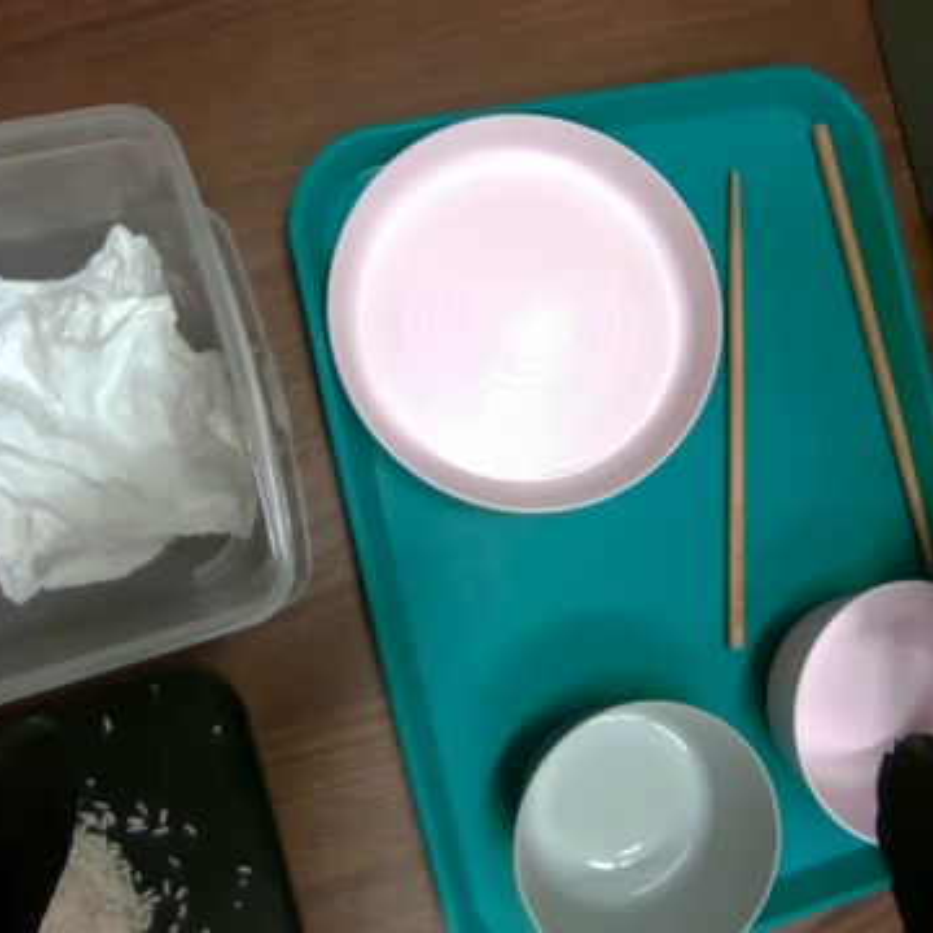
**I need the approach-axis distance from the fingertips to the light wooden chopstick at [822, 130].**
~40.5 cm.

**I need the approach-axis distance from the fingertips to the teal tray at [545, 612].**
~26.3 cm.

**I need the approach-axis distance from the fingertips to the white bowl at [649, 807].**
~21.9 cm.

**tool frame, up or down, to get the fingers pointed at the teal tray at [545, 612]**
Down.

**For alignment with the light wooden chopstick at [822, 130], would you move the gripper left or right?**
Right.

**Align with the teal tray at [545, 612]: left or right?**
Right.

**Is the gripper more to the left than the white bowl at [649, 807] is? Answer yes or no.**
Yes.

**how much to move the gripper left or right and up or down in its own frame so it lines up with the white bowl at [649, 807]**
8.0 cm right, then 24.9 cm down.

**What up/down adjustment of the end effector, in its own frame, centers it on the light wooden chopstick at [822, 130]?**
3.8 cm up.

